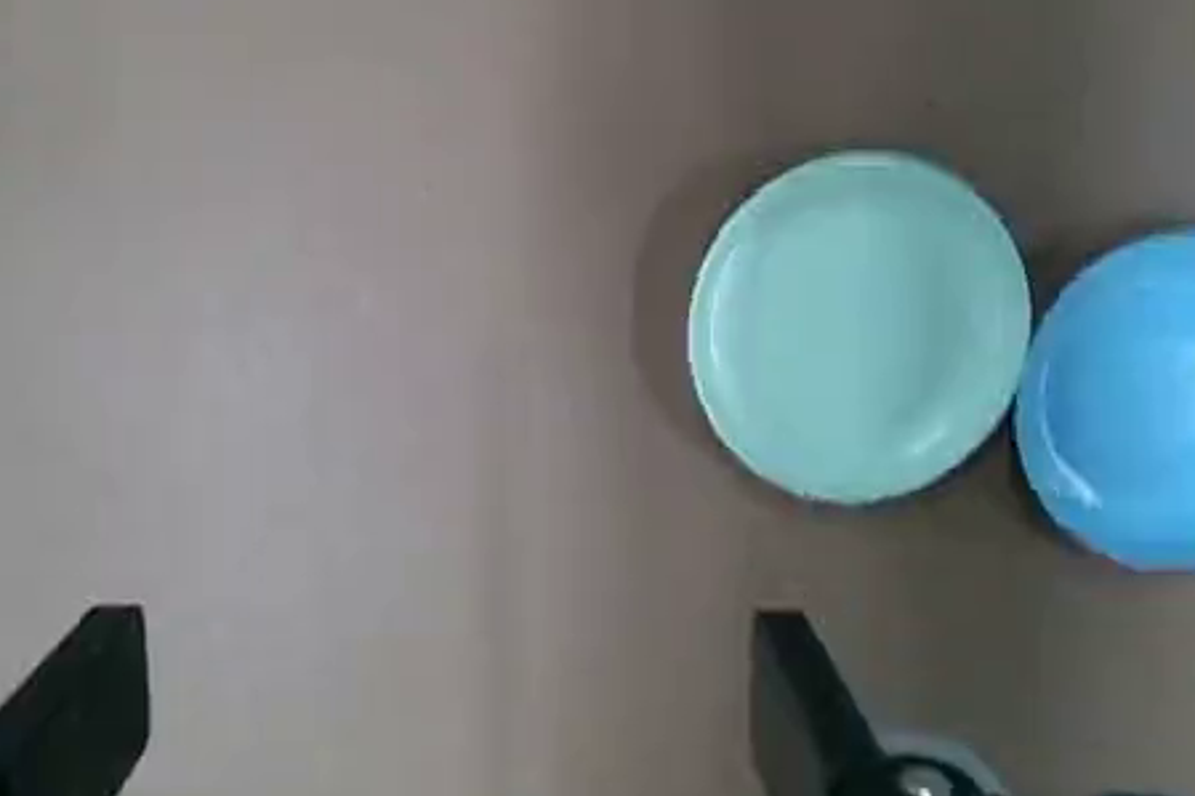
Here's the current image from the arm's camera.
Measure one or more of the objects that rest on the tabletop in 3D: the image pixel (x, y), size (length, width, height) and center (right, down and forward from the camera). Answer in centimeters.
- mint green plate: [860, 320], [19.4, 19.2, 1.9], [14.8, -4.0, 60.9] cm

